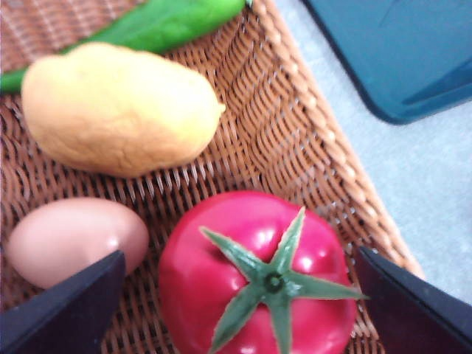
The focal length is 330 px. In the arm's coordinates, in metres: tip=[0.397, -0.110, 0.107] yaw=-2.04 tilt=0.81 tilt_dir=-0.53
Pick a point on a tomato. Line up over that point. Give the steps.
Tomato: at (254, 276)
Spot straight below the gripper: (244, 257)
Error right in the image ≈ 0.003 m
Error up in the image ≈ -0.006 m
Image right, in the arm's axes = (cos(yaw), sin(yaw)) = (cos(-2.04), sin(-2.04)) = (-0.452, -0.892)
Image up, in the arm's axes = (-sin(yaw), cos(yaw)) = (0.892, -0.452)
Move = error right * image right + error up * image up = 0.003 * (-0.452, -0.892) + (-0.006) * (0.892, -0.452) = (-0.007, 0.000) m
Goal = tip + move = (0.397, -0.110) + (-0.007, 0.000) = (0.390, -0.110) m
Distance to move = sqrt((-0.007)^2 + 0.000^2) = 0.007 m
Lined up before the move (within 0.02 m)? 0.007 < 0.02, so yes
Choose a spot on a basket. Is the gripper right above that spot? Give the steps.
Basket: at (295, 141)
Spot straight below the gripper: (244, 257)
Error right in the image ≈ 0.030 m
Error up in the image ≈ 0.070 m
Image right, in the arm's axes = (cos(yaw), sin(yaw)) = (cos(-2.04), sin(-2.04)) = (-0.452, -0.892)
Image up, in the arm's axes = (-sin(yaw), cos(yaw)) = (0.892, -0.452)
Move = error right * image right + error up * image up = 0.030 * (-0.452, -0.892) + 0.070 * (0.892, -0.452) = (0.049, -0.058) m
Goal = tip + move = (0.397, -0.110) + (0.049, -0.058) = (0.446, -0.168) m
Distance to move = sqrt(0.049^2 + (-0.058)^2) = 0.076 m
Lined up (within 0.02 m)? 0.076 >= 0.02, so no
